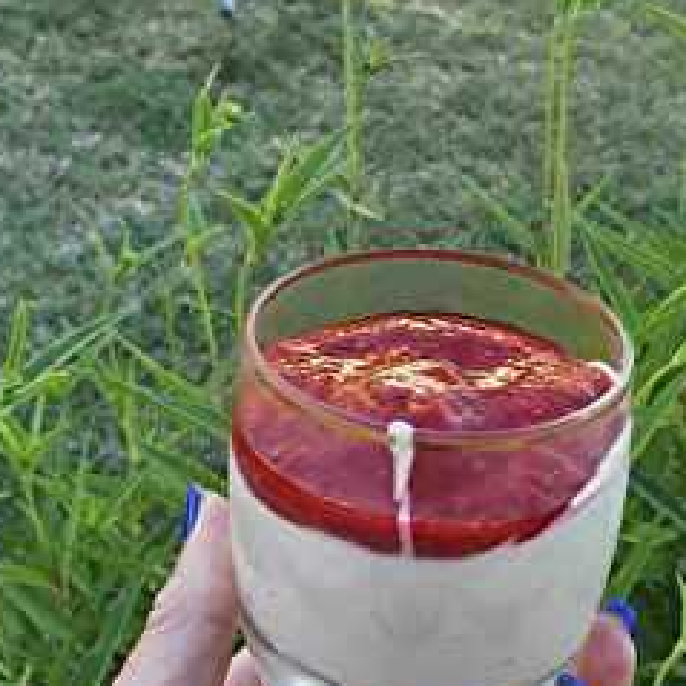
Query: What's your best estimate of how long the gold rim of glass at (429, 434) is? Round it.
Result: 3 inches
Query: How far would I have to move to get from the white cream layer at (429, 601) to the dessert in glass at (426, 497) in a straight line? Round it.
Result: 1 inch
